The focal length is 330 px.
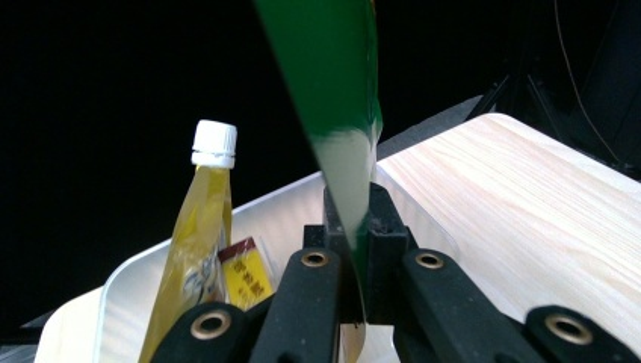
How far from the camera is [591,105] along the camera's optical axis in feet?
3.336

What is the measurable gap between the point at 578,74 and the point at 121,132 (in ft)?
4.266

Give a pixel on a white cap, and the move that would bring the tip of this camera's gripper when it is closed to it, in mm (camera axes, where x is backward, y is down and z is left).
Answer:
[212, 144], offset (-53, -27, 63)

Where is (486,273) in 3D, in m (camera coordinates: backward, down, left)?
(-0.287, 0.080, -0.147)

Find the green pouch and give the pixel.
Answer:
(340, 91)

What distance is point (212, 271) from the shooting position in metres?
0.165

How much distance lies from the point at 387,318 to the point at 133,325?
244 mm

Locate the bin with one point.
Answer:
(129, 279)

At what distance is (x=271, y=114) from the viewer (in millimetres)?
857

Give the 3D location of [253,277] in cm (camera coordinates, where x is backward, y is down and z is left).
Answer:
(-18.3, 5.3, 3.7)

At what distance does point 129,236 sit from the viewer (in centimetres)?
91.0

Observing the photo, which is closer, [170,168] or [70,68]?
[70,68]

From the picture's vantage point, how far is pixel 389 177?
0.268m

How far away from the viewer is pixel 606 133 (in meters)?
1.009

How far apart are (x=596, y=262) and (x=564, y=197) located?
7.6 cm

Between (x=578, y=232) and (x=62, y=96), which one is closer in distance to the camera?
(x=578, y=232)

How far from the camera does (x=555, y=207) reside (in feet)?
1.047

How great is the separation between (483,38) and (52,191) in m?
1.248

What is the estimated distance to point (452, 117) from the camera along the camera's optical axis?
1352mm

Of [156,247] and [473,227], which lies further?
[473,227]
